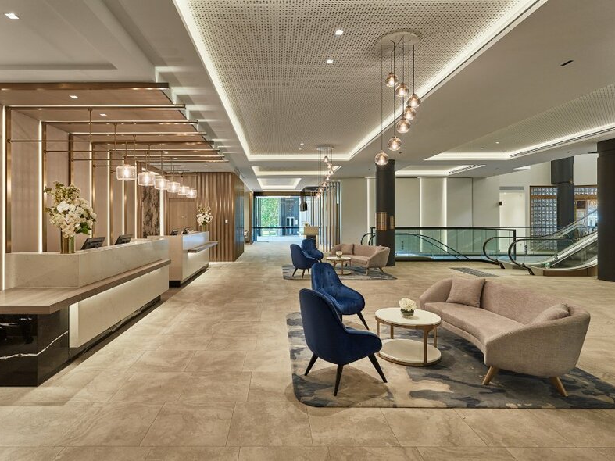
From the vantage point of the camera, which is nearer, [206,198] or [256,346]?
[256,346]

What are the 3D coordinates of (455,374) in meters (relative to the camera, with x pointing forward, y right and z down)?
(3.60, 1.49, 1.45)

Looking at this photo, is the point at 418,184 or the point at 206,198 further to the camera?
the point at 418,184

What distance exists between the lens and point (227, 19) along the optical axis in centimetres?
375

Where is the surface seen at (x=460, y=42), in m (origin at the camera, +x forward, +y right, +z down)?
(4.36, 1.86, -2.29)

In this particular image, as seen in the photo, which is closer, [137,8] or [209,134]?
[137,8]

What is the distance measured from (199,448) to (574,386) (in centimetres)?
340

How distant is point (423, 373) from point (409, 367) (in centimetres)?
17

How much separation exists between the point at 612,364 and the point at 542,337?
5.22ft

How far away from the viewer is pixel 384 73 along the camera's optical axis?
5145 millimetres

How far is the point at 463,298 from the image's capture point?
188 inches

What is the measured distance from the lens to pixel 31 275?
3904mm

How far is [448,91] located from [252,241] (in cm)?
1923

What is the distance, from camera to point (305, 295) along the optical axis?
10.7 ft

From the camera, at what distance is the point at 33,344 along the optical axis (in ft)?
11.0

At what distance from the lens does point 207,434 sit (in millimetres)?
2589

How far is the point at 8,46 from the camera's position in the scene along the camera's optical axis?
3777mm

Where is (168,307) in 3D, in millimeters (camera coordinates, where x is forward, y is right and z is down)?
(6275, -2489, 1374)

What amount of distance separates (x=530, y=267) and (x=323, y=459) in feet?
34.4

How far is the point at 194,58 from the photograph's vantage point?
4.19 metres

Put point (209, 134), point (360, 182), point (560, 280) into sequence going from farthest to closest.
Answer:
1. point (360, 182)
2. point (560, 280)
3. point (209, 134)

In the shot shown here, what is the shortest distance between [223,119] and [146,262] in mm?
2946

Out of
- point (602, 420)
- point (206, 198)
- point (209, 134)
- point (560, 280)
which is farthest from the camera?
point (206, 198)
